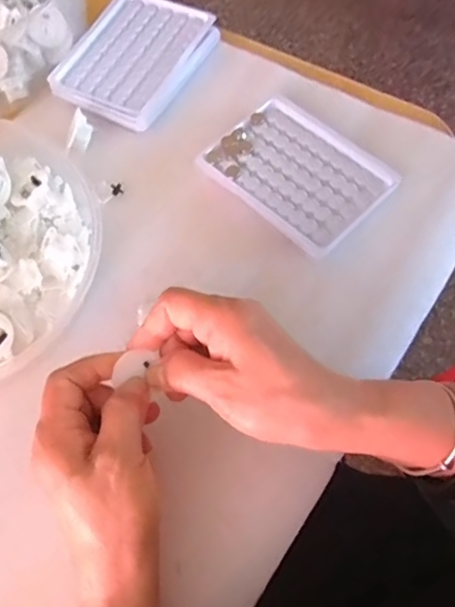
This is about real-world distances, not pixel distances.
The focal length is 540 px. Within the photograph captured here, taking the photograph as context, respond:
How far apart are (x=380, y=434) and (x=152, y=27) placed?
0.405m

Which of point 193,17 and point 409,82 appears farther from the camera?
point 409,82

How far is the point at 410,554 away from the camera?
389mm

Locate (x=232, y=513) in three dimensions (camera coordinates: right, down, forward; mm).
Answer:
(2, 130, 324)

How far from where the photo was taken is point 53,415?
0.277 m

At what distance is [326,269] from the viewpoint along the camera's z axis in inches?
15.40

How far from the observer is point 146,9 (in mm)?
509

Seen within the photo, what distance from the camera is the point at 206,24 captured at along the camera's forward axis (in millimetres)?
498

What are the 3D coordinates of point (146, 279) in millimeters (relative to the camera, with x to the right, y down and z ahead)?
(-61, -17, 400)

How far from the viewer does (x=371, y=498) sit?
0.406 meters

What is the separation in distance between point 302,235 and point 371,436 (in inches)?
6.77

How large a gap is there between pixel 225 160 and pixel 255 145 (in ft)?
0.095

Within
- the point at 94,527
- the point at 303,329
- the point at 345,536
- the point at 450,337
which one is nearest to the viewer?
the point at 94,527

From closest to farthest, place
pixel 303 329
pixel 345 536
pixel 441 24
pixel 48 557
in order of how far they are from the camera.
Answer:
1. pixel 48 557
2. pixel 303 329
3. pixel 345 536
4. pixel 441 24

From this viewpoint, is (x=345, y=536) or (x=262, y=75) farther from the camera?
(x=262, y=75)

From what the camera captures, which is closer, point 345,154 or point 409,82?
point 345,154

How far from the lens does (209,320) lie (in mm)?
282

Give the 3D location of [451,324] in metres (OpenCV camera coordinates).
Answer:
(0.474, 0.049, 1.191)

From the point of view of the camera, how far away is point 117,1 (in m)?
0.510

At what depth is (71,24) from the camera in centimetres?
48.9

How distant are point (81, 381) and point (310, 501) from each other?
157 mm

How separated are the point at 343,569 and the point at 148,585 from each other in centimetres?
22.0

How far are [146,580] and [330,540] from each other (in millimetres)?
217
